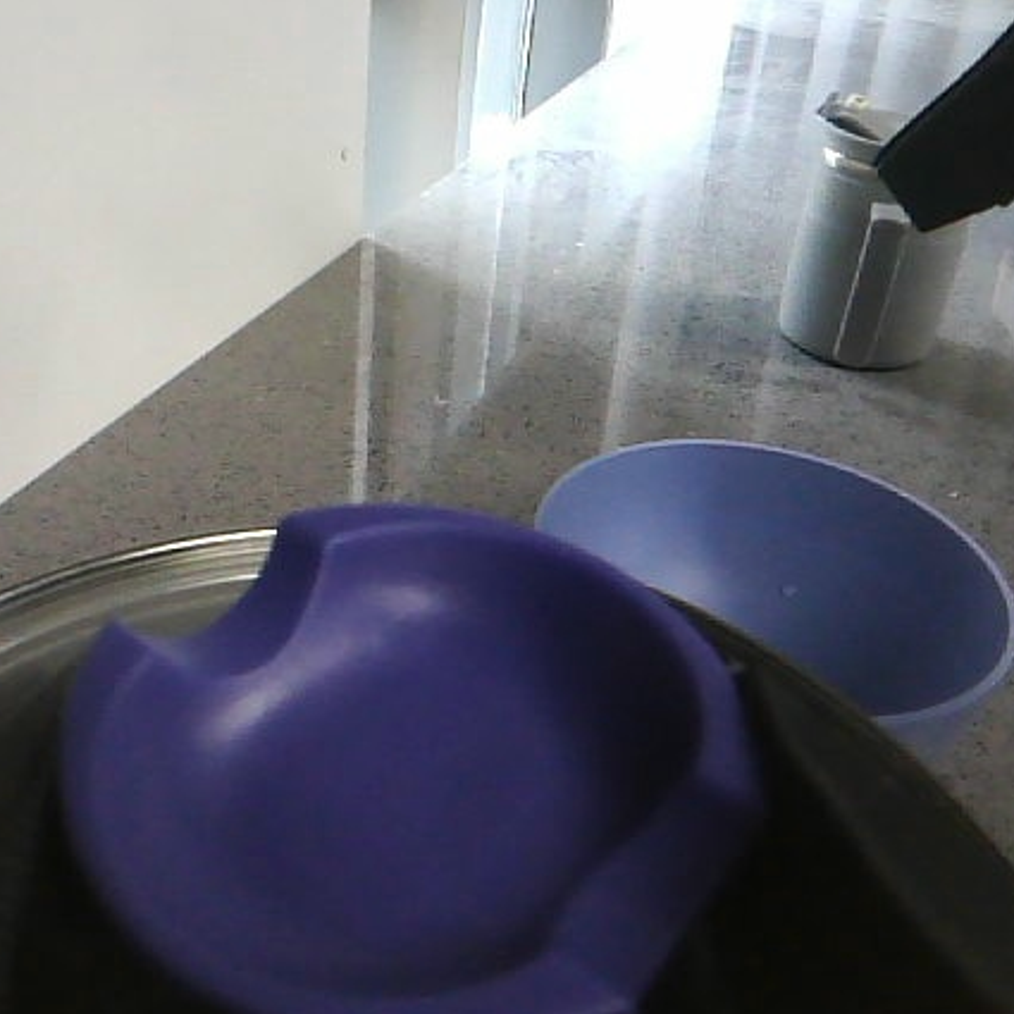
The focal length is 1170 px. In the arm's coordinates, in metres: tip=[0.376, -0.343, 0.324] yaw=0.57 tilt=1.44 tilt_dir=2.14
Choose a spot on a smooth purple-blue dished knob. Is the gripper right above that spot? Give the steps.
Smooth purple-blue dished knob: at (399, 790)
Going straight down, the gripper lands at: (417, 742)
Offset right in the image: about -0.001 m
Offset up in the image: about -0.012 m
Image right, in the arm's axes = (cos(yaw), sin(yaw)) = (cos(0.57), sin(0.57)) = (0.842, 0.540)
Image up, in the arm's axes = (-sin(yaw), cos(yaw)) = (-0.540, 0.842)
Move = offset right * image right + offset up * image up = -0.001 * (0.842, 0.540) + (-0.012) * (-0.540, 0.842) = (0.006, -0.011) m
Target = tip + move = (0.376, -0.343) + (0.006, -0.011) = (0.382, -0.354) m
Length of the move = sqrt(0.006^2 + (-0.011)^2) = 0.013 m
Lined up (within 0.02 m)? 0.013 < 0.02, so yes
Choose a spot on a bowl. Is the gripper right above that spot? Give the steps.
Bowl: at (778, 576)
Going straight down, the gripper lands at: (417, 742)
Offset right in the image: about 0.143 m
Offset up in the image: about 0.275 m
Image right, in the arm's axes = (cos(yaw), sin(yaw)) = (cos(0.57), sin(0.57)) = (0.842, 0.540)
Image up, in the arm's axes = (-sin(yaw), cos(yaw)) = (-0.540, 0.842)
Move = offset right * image right + offset up * image up = 0.143 * (0.842, 0.540) + 0.275 * (-0.540, 0.842) = (-0.028, 0.309) m
Target = tip + move = (0.376, -0.343) + (-0.028, 0.309) = (0.348, -0.034) m
Length of the move = sqrt((-0.028)^2 + 0.309^2) = 0.310 m
Lined up (within 0.02 m)? 0.310 >= 0.02, so no
